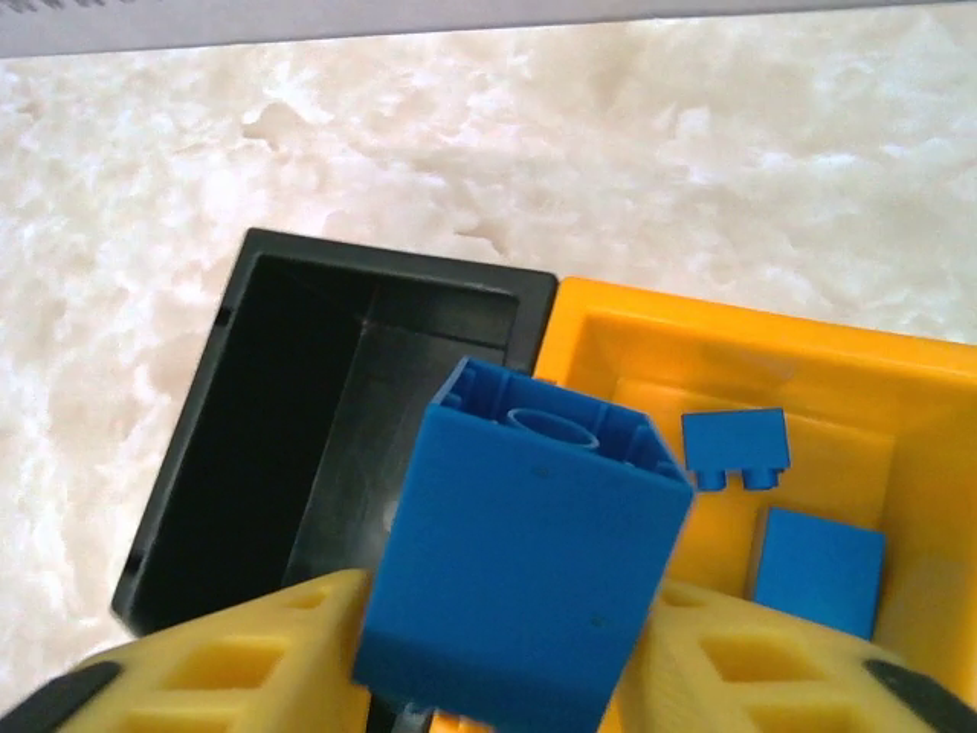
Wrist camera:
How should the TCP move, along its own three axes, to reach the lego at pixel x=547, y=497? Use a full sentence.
It needs 0.2 inches to the right, 1.2 inches up and 0.6 inches back.
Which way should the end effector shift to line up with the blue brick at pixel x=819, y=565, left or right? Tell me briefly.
Right, I think.
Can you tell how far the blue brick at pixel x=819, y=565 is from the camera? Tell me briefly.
Somewhere near 7.0 inches.
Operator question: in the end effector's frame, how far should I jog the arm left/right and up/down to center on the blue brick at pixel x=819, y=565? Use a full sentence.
The gripper should go 3.8 inches to the right and 2.2 inches down.
